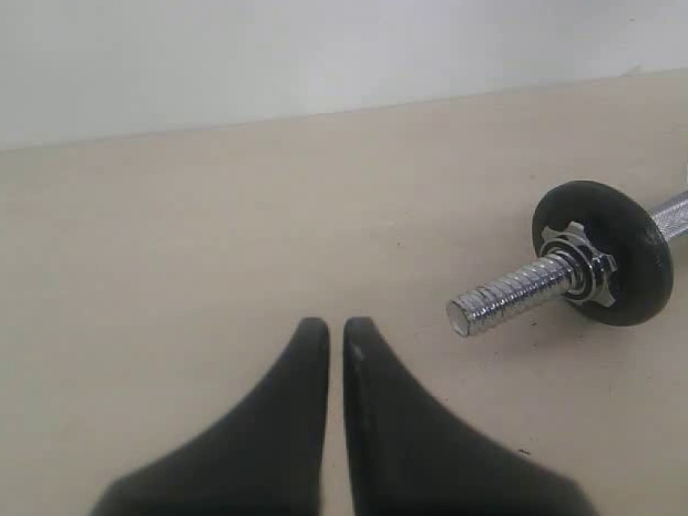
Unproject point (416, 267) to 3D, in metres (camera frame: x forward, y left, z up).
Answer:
(0.396, -0.052, -0.007)

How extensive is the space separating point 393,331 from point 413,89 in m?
0.377

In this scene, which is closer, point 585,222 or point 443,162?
point 585,222

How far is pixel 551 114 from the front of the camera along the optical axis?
570 mm

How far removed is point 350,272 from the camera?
0.399m

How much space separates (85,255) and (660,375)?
1.386 ft

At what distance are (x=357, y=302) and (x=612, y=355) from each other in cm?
15.6

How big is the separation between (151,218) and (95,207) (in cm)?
6.8

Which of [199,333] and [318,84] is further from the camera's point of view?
[318,84]

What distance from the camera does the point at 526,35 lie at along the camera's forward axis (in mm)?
597

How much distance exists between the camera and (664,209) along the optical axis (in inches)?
12.91

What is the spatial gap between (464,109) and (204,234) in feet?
1.075

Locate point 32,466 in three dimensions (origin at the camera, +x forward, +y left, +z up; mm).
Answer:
(304, 169, -113)

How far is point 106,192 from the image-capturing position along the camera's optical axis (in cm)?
54.4

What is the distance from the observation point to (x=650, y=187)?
1.450ft

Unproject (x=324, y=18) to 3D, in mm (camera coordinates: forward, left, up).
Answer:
(576, 21, 258)

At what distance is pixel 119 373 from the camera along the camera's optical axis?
0.349 meters

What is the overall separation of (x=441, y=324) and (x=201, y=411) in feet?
0.503

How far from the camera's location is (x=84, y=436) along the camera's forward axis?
0.315 metres

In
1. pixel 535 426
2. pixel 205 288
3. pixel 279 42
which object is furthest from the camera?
pixel 279 42

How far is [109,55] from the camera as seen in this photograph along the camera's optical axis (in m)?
0.584

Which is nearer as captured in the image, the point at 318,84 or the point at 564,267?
the point at 564,267

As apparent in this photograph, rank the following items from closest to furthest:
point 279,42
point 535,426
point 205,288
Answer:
point 535,426
point 205,288
point 279,42
